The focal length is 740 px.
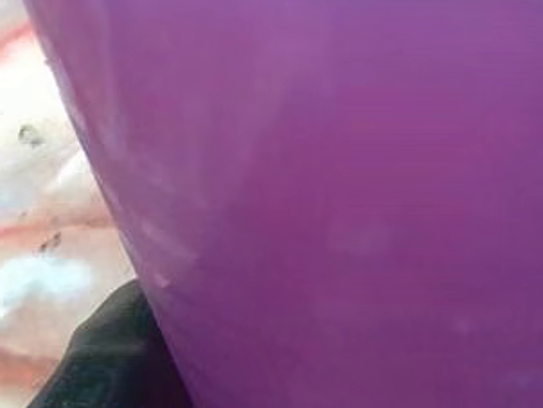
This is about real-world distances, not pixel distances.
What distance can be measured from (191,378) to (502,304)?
0.036 metres

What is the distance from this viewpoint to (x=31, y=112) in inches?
7.25

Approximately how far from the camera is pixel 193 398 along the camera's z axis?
3.20 inches

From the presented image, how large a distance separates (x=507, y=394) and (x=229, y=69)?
0.107 ft

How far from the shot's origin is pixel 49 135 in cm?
17.7

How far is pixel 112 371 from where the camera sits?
0.070 meters

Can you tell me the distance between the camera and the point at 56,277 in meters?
0.142

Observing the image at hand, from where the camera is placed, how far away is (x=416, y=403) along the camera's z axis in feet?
0.178

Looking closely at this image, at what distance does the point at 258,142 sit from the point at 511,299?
0.068ft

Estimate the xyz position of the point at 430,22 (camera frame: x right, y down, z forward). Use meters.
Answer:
(0.012, -0.014, 0.056)

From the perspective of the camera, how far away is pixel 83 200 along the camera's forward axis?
15.9 cm

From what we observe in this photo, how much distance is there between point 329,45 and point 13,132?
13.7cm

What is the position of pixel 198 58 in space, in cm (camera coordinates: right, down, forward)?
(-0.5, -1.1, 6.0)

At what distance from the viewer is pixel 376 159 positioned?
0.157 feet

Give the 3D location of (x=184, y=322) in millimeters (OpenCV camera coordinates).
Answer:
(-7, 10, 64)

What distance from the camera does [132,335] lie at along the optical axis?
0.075 m
